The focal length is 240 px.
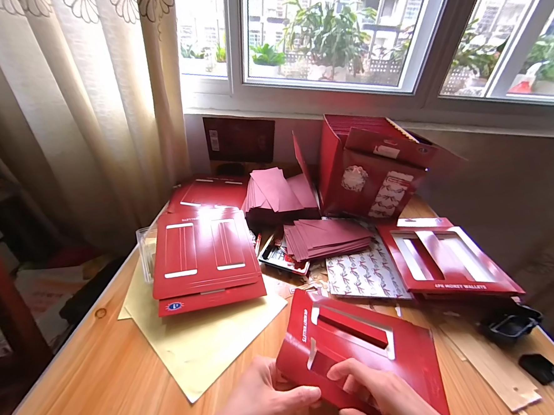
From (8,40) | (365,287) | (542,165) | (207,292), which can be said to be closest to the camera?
(207,292)

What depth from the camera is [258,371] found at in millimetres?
294

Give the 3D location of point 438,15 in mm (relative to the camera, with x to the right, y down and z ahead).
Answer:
(457, -544, 667)

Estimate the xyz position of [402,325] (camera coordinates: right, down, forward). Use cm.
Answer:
(23.2, 21.7, 43.4)

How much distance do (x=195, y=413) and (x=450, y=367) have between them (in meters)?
0.40

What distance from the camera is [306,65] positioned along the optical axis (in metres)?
1.18

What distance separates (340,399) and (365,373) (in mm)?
53

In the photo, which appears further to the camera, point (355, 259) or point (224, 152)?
point (224, 152)

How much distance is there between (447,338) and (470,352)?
3.4 cm

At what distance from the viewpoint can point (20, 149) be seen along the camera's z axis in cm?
81.2

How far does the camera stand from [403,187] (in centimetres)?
58.2

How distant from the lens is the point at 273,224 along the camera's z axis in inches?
25.47

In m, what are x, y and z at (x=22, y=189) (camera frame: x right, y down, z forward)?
(-0.928, -0.066, 0.859)

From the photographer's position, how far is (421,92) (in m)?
0.78

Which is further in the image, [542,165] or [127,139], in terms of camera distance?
[542,165]

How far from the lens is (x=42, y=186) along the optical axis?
89.5 cm

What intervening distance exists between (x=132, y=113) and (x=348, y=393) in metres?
0.80

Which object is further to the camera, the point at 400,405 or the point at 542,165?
the point at 542,165

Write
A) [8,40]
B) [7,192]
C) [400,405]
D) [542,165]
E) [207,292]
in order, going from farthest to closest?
[542,165]
[7,192]
[8,40]
[207,292]
[400,405]

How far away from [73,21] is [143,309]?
2.314 feet

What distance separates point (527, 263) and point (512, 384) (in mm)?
1081

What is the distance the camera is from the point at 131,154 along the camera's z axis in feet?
2.57

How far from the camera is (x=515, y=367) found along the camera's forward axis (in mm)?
386
